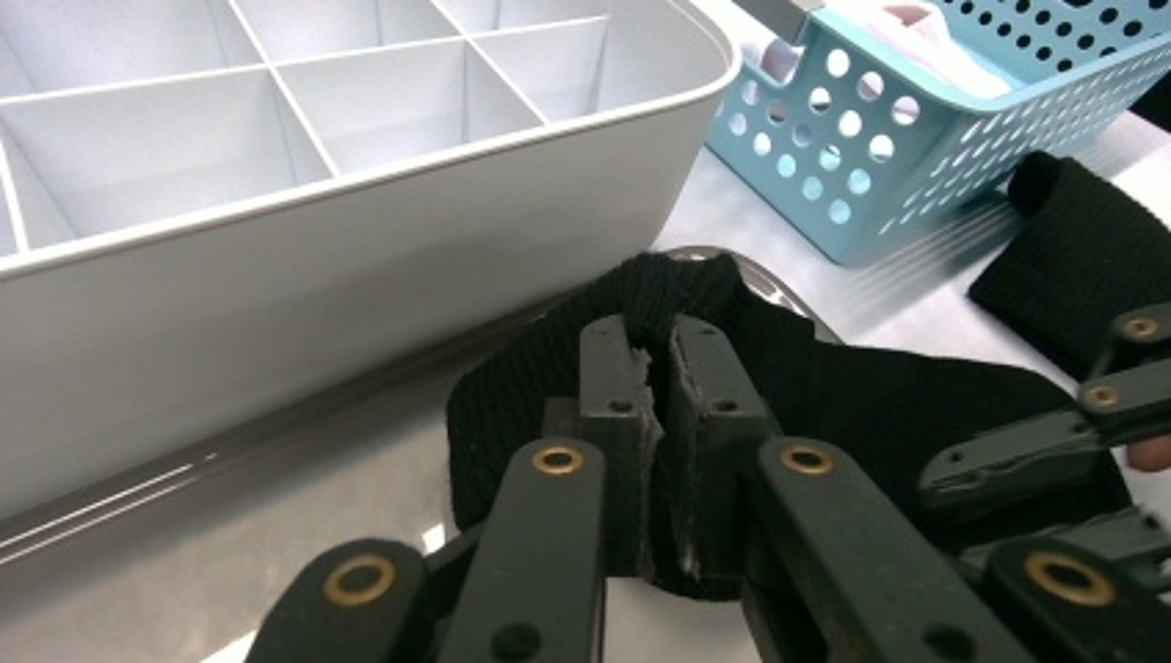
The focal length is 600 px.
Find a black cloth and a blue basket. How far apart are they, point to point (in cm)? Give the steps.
Black cloth: at (1078, 269), depth: about 23.9 cm
Blue basket: at (863, 156), depth: about 21.8 cm
Offset in the image plane: about 10.4 cm
Depth offset = 23.9 - 21.8 = 2.1 cm
Total distance = sqrt(offset in the image plane^2 + depth offset^2) = sqrt(10.4^2 + 2.1^2) = 10.6 cm
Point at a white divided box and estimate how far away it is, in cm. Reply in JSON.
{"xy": [225, 219], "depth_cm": 10.5}
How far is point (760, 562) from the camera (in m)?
0.072
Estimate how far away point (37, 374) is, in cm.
10.8
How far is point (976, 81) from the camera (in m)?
0.376
